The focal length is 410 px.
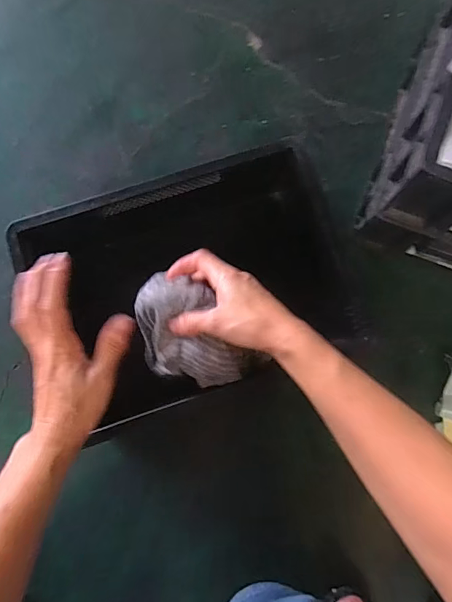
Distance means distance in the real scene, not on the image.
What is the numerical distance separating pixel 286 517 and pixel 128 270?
14.47 inches

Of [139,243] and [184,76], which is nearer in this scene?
[139,243]

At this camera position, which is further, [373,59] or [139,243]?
[373,59]

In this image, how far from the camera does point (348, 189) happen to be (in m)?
0.550

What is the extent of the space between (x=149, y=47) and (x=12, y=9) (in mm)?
217

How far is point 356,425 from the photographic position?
29.5cm

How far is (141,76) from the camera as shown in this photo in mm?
585

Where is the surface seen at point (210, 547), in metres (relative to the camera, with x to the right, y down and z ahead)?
(-0.019, 0.302, 0.505)

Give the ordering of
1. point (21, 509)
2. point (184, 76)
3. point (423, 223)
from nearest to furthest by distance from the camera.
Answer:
point (21, 509), point (423, 223), point (184, 76)

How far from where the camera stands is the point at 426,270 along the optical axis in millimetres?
556

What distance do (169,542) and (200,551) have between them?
0.039 meters

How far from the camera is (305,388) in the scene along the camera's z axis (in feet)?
1.050

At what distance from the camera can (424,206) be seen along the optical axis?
0.428 m

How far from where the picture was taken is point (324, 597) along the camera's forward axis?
48.1 cm

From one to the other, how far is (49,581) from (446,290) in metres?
0.624

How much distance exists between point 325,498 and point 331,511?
0.63 inches

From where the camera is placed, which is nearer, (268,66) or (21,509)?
(21,509)

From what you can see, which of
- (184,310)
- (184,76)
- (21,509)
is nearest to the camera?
(21,509)

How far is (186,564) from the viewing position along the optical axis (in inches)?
19.66

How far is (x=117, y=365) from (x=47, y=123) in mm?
408

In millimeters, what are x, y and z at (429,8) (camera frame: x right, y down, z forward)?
(296, -426, 600)

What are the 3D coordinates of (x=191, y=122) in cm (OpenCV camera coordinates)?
(-4.9, -25.0, 57.8)

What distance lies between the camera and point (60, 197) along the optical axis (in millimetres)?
559
